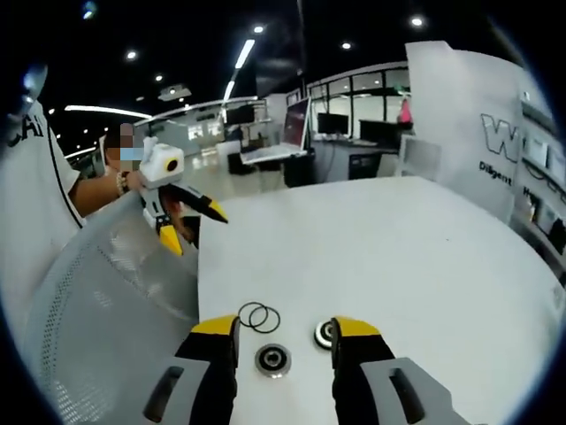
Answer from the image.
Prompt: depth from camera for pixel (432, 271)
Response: Around 282 mm.

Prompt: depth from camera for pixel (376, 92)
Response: Around 2586 mm.

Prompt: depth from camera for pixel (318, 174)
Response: Around 2469 mm.

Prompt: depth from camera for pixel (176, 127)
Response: Around 3858 mm.

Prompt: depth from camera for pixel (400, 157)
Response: Around 1483 mm.

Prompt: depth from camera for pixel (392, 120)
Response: Around 2578 mm.

